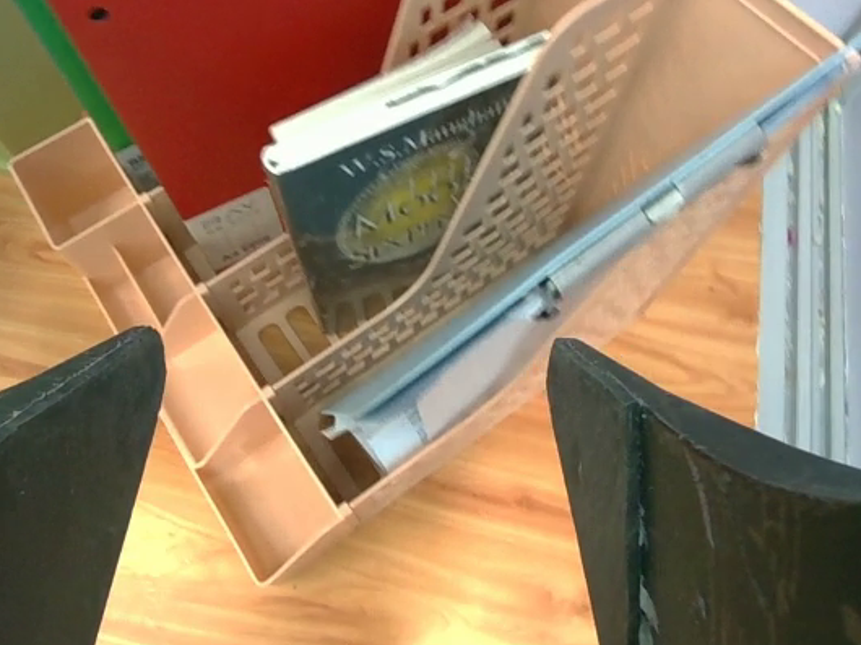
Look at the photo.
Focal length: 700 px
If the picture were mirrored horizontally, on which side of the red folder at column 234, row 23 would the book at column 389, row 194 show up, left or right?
Left

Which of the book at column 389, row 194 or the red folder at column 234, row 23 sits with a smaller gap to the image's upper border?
The red folder

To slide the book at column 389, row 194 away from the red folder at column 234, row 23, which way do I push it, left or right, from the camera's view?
Right

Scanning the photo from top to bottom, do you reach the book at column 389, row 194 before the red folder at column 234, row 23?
No

